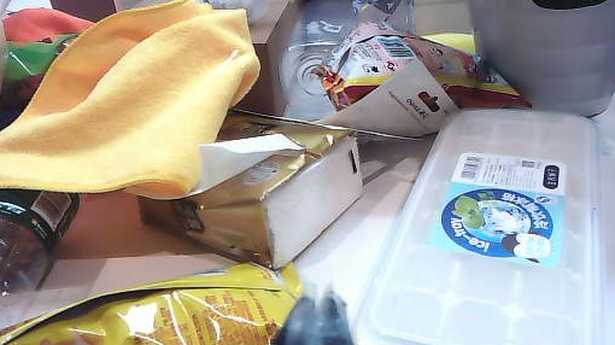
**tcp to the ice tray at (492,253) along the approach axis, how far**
approximately 14.9 cm

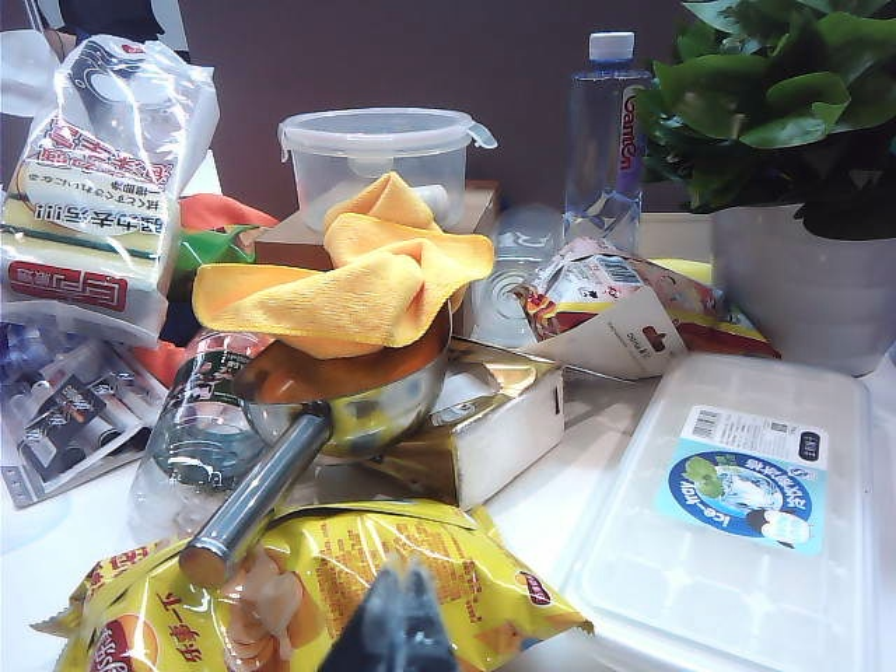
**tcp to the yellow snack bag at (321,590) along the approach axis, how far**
approximately 9.0 cm

